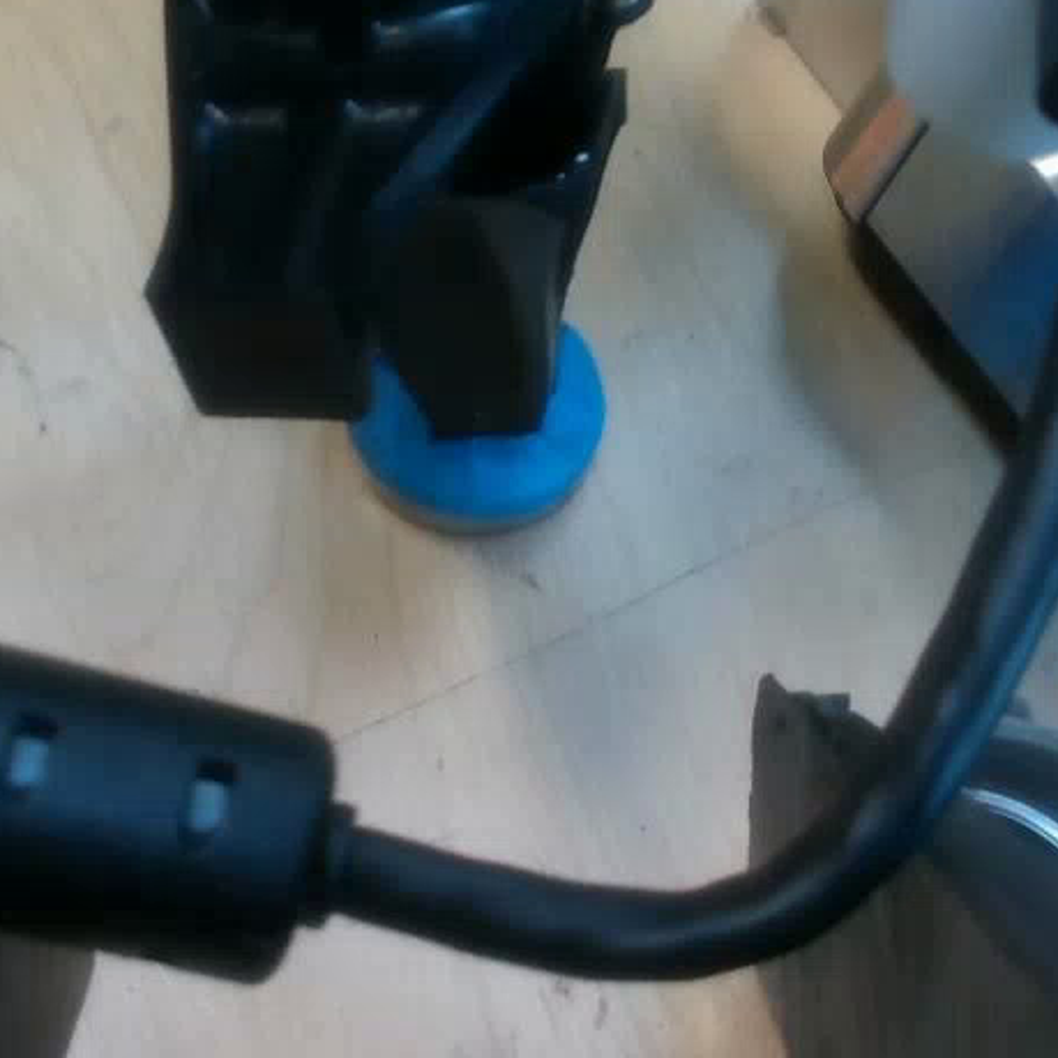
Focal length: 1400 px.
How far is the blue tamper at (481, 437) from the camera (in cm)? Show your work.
True size ≈ 4.7 cm
Edge pixels: (363, 461), (604, 413)
Apparent size = sqrt((604 - 363)^2 + (461 - 413)^2) = 246 px
Distance from the camera = focal length * true size / apparent size = 1400 * 4.7 / 246 = 26.7 cm
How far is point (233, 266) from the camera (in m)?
0.146
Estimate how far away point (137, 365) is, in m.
0.287
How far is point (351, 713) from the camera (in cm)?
25.3
